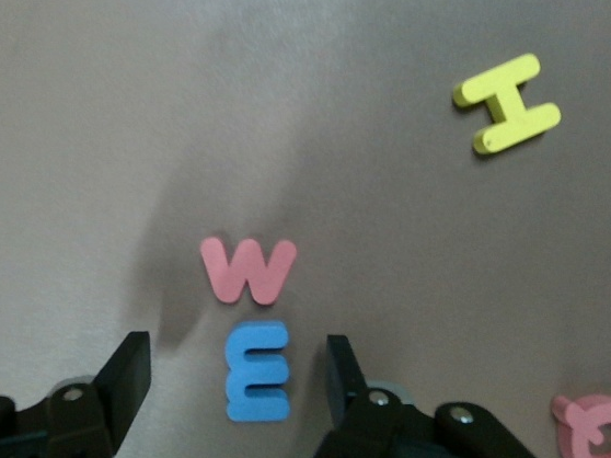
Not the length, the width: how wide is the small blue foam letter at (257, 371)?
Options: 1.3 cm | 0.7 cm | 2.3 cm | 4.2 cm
2.3 cm

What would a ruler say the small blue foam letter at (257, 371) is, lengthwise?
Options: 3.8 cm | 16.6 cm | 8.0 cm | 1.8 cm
3.8 cm

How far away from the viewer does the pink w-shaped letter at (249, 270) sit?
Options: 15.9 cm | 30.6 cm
15.9 cm

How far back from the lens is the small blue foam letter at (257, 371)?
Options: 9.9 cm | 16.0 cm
16.0 cm

